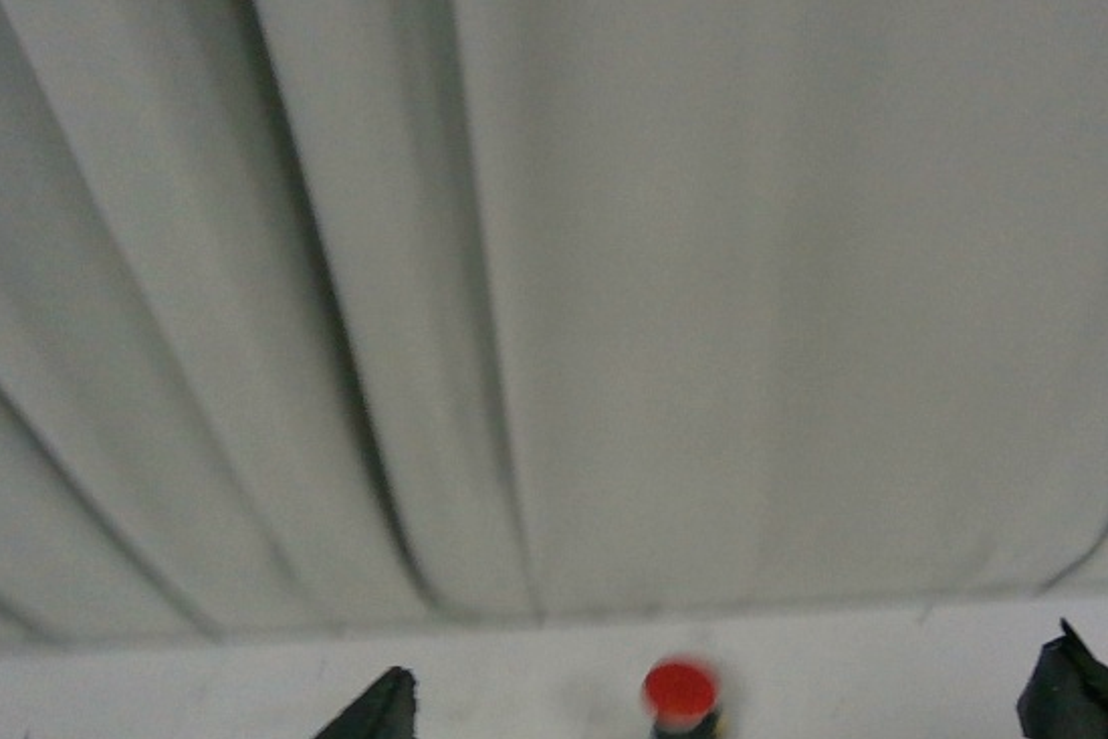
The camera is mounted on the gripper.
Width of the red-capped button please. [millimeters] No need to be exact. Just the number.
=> 35
